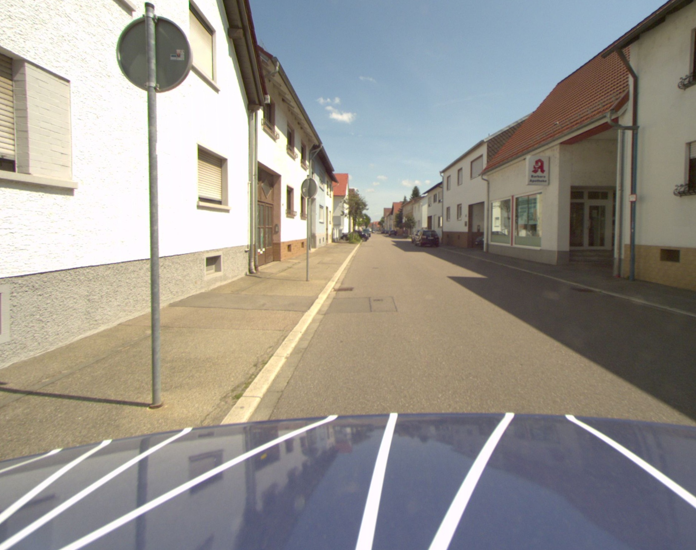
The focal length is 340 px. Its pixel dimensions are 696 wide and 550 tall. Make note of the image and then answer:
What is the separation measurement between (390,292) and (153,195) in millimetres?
5571

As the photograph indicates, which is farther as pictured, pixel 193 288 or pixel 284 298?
pixel 284 298

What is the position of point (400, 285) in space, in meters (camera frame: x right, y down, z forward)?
(1.64, 0.29, 10.29)

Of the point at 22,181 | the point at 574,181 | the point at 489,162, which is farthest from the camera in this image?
the point at 489,162

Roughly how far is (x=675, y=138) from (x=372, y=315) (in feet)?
29.1

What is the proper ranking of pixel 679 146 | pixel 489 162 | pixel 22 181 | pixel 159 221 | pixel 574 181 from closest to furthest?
pixel 22 181 < pixel 159 221 < pixel 679 146 < pixel 574 181 < pixel 489 162

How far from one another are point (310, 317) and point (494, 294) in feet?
15.6

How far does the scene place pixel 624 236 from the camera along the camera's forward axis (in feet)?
30.5

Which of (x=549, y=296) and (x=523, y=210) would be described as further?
(x=523, y=210)

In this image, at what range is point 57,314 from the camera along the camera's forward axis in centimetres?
465

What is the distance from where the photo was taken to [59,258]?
4603 mm

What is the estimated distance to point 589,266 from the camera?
42.6 feet

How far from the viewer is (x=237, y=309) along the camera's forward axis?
728 cm

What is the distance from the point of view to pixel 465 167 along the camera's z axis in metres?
25.9

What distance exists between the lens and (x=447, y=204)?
32.5m

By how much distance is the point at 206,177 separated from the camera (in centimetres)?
847

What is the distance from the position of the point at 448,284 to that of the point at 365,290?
8.69 feet

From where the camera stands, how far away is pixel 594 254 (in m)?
13.3

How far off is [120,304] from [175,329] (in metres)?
0.82

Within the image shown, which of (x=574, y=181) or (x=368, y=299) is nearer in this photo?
(x=368, y=299)

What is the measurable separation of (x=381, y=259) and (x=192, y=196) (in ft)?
38.6

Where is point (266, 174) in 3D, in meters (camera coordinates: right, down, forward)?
(-3.06, -3.95, 13.59)

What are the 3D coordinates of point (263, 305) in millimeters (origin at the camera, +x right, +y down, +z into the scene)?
(-1714, 603, 7684)
